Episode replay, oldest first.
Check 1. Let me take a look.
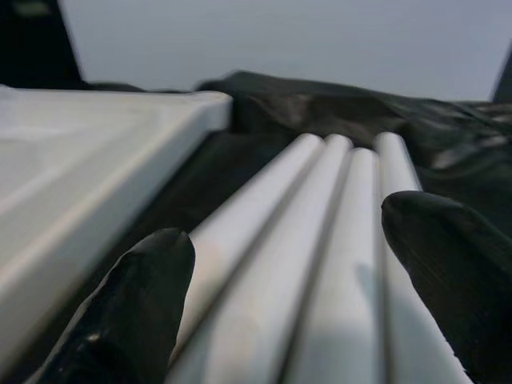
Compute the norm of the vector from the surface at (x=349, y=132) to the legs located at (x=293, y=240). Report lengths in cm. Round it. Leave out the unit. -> 23
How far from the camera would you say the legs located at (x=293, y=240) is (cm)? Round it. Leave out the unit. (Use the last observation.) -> 17
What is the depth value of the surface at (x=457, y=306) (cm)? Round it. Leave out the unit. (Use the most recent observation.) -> 7
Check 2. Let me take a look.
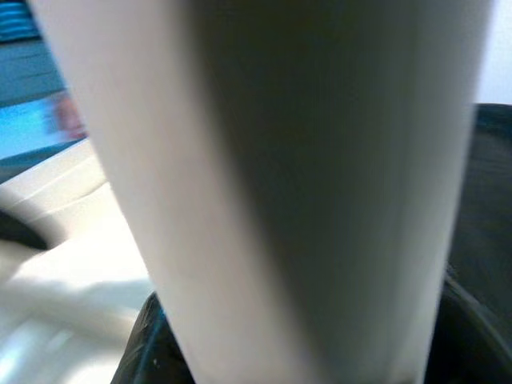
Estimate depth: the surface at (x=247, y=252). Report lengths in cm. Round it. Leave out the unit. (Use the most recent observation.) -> 5
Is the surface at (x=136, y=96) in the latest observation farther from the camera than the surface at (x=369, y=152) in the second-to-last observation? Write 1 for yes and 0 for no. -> 0
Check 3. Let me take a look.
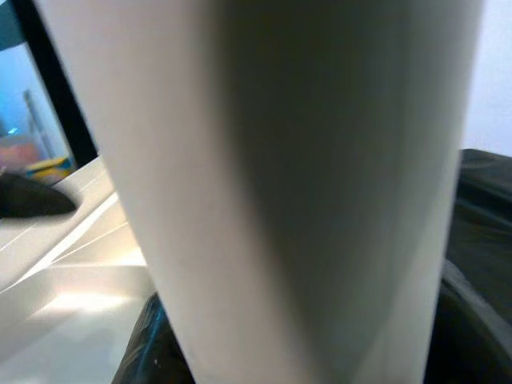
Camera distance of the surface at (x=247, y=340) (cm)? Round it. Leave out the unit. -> 6
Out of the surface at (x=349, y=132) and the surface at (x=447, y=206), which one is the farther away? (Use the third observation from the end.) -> surface at (x=349, y=132)
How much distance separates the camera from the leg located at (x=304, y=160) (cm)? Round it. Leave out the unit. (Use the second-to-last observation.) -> 4
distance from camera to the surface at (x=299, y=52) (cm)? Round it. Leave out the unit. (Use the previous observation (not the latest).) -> 4
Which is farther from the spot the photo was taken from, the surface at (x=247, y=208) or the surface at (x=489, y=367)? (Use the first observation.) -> surface at (x=247, y=208)
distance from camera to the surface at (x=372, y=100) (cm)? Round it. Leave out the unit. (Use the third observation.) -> 6
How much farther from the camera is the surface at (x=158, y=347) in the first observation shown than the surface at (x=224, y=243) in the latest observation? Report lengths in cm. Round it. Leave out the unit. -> 2
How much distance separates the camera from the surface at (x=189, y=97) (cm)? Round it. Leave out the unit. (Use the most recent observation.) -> 4
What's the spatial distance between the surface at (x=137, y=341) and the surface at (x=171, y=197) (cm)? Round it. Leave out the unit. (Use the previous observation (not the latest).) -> 3
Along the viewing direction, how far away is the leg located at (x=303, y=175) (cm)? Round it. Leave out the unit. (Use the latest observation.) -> 5
